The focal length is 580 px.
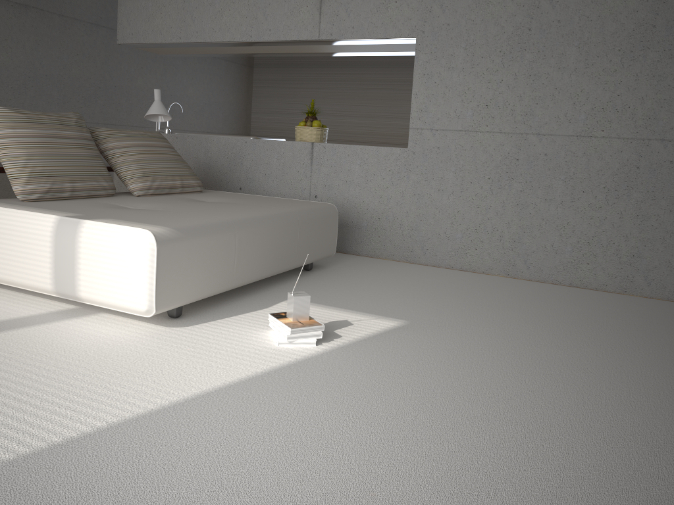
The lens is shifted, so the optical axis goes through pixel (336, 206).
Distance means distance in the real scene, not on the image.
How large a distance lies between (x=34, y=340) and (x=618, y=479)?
2.46 meters

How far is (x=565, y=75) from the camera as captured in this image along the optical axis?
4536 mm

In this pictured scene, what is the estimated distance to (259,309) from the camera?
3.44 m

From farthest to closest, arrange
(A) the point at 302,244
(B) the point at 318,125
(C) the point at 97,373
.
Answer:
(B) the point at 318,125 → (A) the point at 302,244 → (C) the point at 97,373

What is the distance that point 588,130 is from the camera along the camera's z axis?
4498mm

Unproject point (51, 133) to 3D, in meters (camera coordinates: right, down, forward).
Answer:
(-1.91, -0.49, 3.89)

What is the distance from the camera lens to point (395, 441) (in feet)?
6.48

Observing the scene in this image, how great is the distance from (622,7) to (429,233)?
229 centimetres

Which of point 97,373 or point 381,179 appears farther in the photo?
point 381,179

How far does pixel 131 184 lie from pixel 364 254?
7.03ft

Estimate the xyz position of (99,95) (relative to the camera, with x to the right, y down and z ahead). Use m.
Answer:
(-3.02, -1.41, 7.41)

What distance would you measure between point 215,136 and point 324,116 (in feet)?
13.8

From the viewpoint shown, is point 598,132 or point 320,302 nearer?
point 320,302

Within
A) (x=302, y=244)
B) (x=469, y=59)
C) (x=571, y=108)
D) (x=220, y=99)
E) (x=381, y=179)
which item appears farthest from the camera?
(x=220, y=99)

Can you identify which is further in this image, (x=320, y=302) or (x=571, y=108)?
(x=571, y=108)

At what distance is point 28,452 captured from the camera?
177 cm

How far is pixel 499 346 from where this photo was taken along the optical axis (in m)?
3.04

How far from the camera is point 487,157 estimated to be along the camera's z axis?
4.83 meters

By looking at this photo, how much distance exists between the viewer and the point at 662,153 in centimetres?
430

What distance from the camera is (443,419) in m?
2.16

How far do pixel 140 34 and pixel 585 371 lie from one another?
5516 mm

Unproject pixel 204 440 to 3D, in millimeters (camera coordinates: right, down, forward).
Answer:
(-433, 768, 1900)

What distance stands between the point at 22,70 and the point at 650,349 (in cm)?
652
